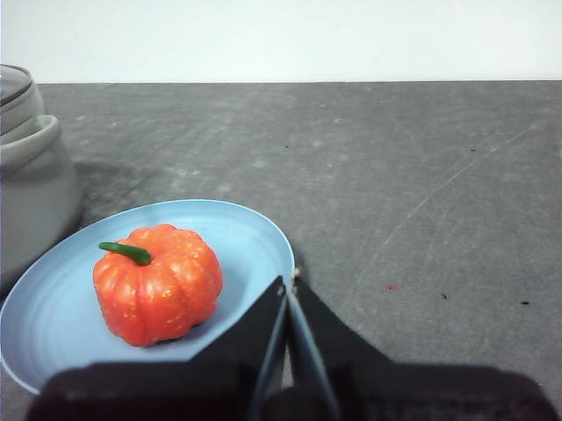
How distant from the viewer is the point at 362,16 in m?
0.671

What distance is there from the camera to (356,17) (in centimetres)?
67.4

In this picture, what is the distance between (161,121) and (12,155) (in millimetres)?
382

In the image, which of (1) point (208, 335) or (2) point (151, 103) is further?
(2) point (151, 103)

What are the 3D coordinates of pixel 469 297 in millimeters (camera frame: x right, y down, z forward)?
(128, 63, 281)

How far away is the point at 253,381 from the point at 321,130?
50.3 centimetres

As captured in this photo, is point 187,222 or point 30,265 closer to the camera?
point 30,265

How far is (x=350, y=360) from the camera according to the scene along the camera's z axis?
7.9 centimetres

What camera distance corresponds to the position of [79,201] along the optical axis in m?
0.363

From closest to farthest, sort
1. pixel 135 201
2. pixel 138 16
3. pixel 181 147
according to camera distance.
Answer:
pixel 135 201 < pixel 181 147 < pixel 138 16

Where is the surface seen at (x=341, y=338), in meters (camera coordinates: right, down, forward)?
(0.012, 0.029, 0.088)

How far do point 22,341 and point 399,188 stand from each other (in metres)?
0.342

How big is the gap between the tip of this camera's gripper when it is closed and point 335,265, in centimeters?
19.1

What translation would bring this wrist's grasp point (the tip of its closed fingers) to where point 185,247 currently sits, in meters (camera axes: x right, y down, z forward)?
(-0.067, -0.001, 0.124)

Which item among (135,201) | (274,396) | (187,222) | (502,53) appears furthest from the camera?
(502,53)

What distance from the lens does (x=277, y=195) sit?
41.4cm

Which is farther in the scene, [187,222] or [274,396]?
[187,222]

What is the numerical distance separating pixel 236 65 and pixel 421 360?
0.661 meters

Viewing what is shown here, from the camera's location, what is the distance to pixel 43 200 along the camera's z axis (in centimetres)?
30.4

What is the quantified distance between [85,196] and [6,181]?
0.172 metres

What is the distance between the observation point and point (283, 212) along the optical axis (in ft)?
1.269

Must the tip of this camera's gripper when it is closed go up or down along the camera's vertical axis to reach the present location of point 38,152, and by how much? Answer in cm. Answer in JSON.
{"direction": "up", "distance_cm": 6.5}

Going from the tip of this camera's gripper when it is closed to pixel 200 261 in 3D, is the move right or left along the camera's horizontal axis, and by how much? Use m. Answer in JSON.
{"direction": "left", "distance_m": 0.056}

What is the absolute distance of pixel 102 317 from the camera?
285 mm

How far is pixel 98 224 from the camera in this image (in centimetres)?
34.5

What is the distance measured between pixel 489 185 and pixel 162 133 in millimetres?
432

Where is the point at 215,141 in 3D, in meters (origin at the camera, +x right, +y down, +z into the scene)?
(-0.100, -0.093, 0.543)
